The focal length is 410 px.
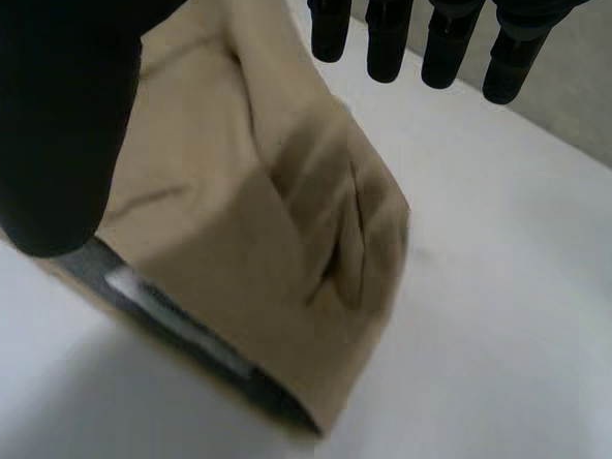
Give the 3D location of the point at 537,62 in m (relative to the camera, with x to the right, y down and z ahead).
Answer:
(0.358, -0.259, 0.617)

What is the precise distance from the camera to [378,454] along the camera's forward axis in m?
0.168

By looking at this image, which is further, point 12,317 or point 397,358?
point 397,358

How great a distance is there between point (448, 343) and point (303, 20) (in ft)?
1.686

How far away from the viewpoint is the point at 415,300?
0.236m

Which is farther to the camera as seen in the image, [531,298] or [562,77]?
[562,77]

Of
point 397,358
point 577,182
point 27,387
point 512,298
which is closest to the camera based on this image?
point 27,387

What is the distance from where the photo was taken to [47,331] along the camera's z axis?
0.152 metres

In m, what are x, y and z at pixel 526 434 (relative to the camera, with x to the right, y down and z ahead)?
(0.110, 0.102, 0.201)

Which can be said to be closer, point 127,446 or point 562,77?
point 127,446

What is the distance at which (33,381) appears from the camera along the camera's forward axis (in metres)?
0.140

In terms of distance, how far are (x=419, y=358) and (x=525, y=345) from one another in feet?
0.280

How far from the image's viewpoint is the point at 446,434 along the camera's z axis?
18.5cm

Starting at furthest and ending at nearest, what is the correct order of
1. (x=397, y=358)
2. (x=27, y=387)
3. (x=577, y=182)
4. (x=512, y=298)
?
(x=577, y=182)
(x=512, y=298)
(x=397, y=358)
(x=27, y=387)

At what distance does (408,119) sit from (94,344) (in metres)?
0.388

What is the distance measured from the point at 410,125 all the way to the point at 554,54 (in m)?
0.347

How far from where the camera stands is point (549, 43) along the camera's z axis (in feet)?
1.960

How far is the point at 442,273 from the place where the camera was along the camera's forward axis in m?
0.265

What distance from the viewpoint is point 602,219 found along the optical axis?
17.92 inches

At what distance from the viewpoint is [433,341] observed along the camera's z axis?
8.68 inches

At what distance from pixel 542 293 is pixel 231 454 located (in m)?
0.252

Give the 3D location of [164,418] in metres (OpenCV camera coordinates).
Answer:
(-0.051, 0.069, 0.149)

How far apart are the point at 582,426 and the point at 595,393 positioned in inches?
1.33
